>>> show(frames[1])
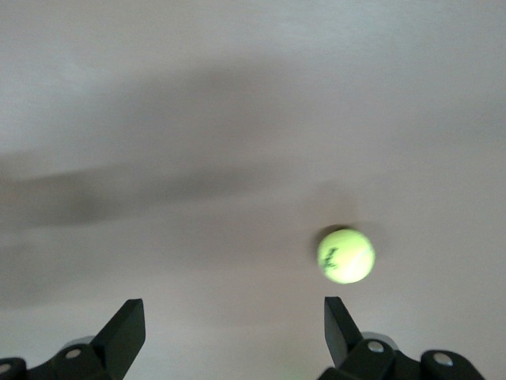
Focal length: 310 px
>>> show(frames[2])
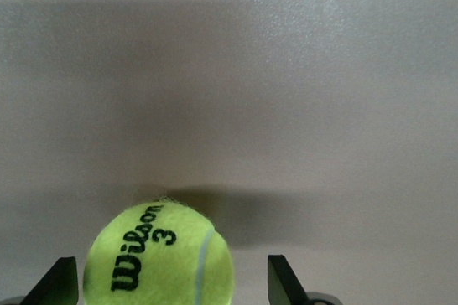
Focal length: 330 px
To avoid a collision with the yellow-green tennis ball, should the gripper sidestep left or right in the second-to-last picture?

left

